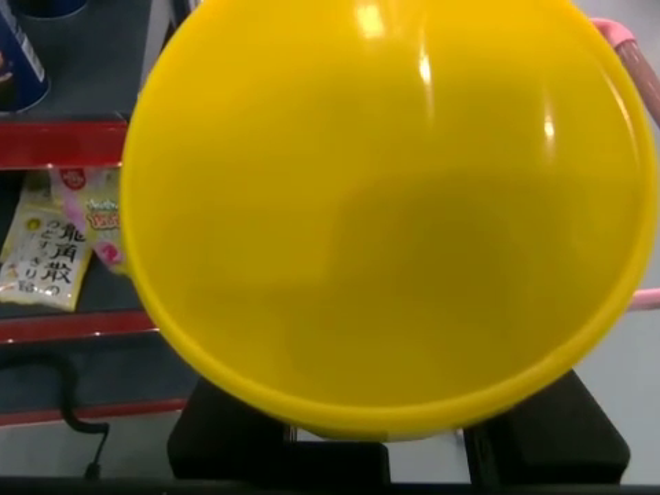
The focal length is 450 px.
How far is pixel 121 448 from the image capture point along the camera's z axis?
1082mm

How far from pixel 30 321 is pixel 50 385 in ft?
1.385

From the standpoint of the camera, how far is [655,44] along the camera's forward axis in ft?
7.205

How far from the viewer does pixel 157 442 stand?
1.093 meters

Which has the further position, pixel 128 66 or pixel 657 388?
pixel 657 388

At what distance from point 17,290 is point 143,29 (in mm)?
504

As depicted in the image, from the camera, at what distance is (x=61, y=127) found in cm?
37.1

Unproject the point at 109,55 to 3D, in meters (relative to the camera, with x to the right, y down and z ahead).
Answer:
(-0.204, -0.178, 0.415)

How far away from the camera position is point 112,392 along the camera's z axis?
3.449 ft

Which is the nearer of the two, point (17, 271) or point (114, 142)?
point (114, 142)

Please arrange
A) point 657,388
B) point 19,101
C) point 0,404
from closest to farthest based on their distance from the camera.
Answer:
point 19,101 < point 0,404 < point 657,388

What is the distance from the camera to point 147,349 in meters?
1.092

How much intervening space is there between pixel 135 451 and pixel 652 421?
4.632ft

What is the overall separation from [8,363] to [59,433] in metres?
0.206

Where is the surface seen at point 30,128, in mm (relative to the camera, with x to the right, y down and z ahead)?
(-245, -98, 367)

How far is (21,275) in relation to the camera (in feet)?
2.366

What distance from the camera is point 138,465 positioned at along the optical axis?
107.1cm
